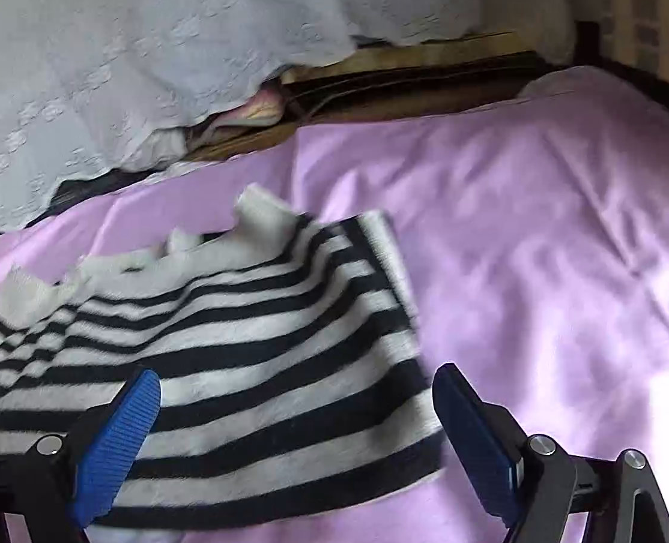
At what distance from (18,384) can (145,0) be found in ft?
1.726

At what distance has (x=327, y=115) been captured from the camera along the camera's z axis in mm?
512

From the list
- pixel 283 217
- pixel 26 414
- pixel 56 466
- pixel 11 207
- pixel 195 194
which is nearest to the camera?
pixel 56 466

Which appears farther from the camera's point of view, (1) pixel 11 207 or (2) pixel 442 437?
(1) pixel 11 207

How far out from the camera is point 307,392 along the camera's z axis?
15.2cm

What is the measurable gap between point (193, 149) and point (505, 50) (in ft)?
1.764

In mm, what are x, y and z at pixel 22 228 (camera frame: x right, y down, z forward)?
(-619, -87, 542)

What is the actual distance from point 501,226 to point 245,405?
0.209 meters

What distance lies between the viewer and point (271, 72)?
466 mm

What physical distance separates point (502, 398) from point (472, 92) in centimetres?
51.0

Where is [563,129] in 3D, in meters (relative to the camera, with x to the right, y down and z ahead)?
(0.239, -0.143, 0.308)

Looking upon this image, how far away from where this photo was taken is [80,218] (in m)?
0.422

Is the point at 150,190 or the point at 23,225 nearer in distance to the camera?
the point at 150,190

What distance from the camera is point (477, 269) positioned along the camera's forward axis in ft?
0.746

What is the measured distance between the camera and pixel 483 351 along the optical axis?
0.589ft

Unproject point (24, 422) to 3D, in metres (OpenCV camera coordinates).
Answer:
(-0.176, 0.090, 0.145)

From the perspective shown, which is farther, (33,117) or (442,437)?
(33,117)

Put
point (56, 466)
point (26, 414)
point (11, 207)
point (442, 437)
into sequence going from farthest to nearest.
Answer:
point (11, 207), point (26, 414), point (442, 437), point (56, 466)

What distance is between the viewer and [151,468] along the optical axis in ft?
0.465

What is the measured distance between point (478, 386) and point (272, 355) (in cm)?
10.2

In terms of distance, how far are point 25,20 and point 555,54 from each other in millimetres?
910

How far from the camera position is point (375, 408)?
0.133m

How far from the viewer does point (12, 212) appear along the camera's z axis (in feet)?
1.705
